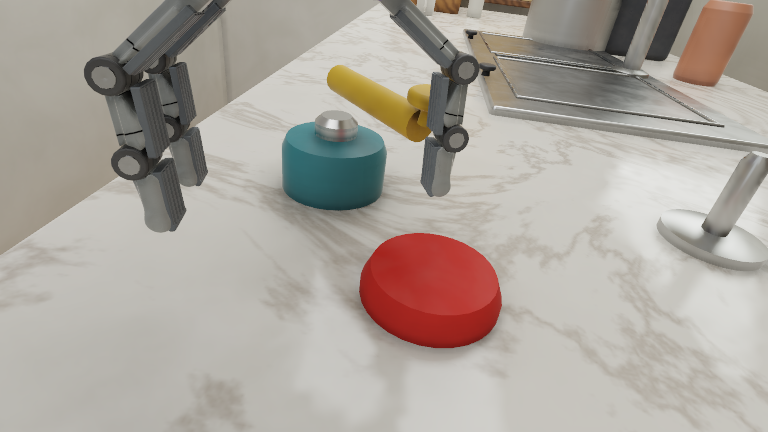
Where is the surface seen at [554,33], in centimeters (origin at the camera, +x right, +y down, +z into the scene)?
(54.8, -58.6, 136.2)

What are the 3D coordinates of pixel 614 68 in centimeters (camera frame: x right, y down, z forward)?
(58.2, -37.3, 107.1)

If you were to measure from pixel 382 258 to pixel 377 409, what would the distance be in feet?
0.33

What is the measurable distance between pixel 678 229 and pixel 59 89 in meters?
2.00

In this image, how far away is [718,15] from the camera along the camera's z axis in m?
1.06

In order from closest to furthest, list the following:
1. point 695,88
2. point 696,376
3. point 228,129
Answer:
1. point 696,376
2. point 228,129
3. point 695,88

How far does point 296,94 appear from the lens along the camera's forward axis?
0.67 m

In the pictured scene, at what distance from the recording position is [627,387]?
251 mm

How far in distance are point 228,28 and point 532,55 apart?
90.88 inches

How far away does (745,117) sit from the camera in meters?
0.88

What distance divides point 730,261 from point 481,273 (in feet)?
0.82

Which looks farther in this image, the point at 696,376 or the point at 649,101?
the point at 649,101

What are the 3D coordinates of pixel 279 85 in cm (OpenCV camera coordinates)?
(-17.3, -21.6, 70.1)

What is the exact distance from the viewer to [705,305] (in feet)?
1.07

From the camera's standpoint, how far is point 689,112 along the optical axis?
0.80m

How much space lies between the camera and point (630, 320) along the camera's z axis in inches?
11.89

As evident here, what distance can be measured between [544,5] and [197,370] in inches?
58.94

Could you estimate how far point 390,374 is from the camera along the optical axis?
0.24 m

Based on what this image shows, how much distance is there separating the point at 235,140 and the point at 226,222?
0.575 ft

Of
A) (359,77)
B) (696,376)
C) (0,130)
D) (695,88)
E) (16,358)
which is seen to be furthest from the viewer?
(0,130)

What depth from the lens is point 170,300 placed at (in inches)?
10.60

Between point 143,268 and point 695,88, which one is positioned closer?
point 143,268

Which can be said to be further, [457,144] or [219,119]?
[219,119]
